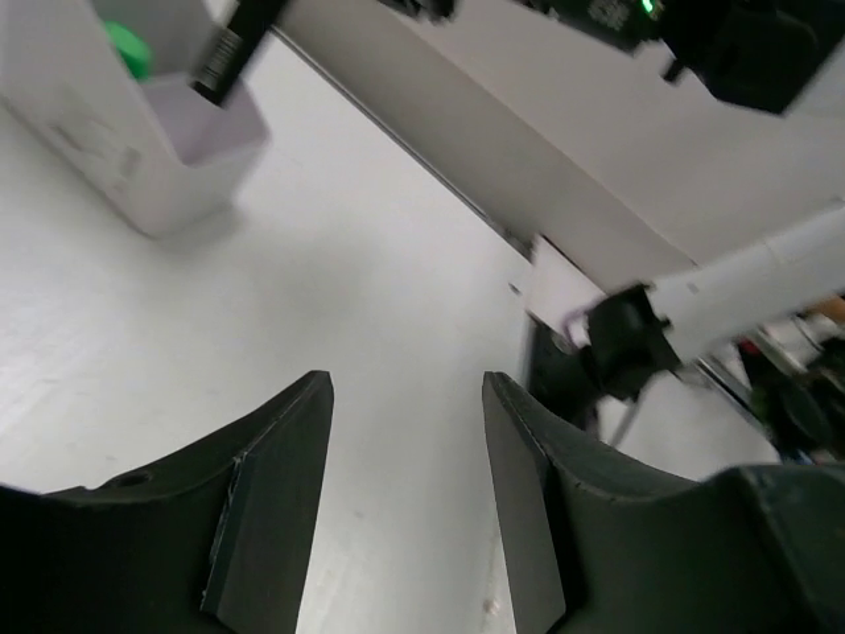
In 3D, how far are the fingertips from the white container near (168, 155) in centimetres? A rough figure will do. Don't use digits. Twenty-four centimetres.
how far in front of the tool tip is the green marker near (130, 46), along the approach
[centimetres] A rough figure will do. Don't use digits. Twenty-three centimetres.
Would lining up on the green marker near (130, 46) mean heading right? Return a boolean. False
